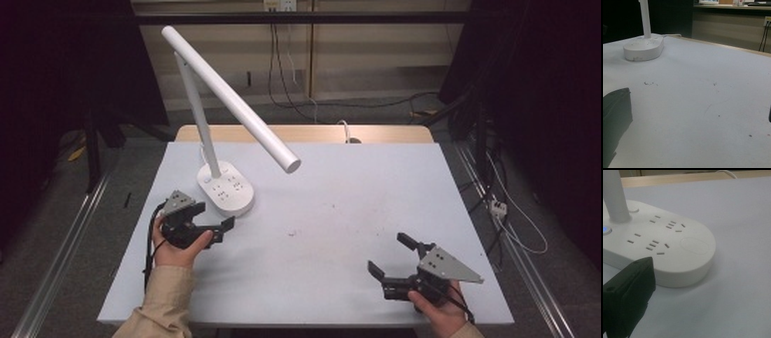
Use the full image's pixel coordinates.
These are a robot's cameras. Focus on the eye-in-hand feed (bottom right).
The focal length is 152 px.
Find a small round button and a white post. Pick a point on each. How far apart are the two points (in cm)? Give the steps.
Small round button: pixel (604, 231), depth ≈ 17.0 cm
White post: pixel (614, 194), depth ≈ 16.1 cm
Offset in the image plane ≈ 4.2 cm
Depth offset = 17.0 - 16.1 = 0.9 cm
Total distance = √(offset in the image plane² + depth offset²) = √(4.2² + 0.9²) = 4.3 cm
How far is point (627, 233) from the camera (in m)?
0.177
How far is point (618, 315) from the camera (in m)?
0.061
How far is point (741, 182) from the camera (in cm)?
42.2
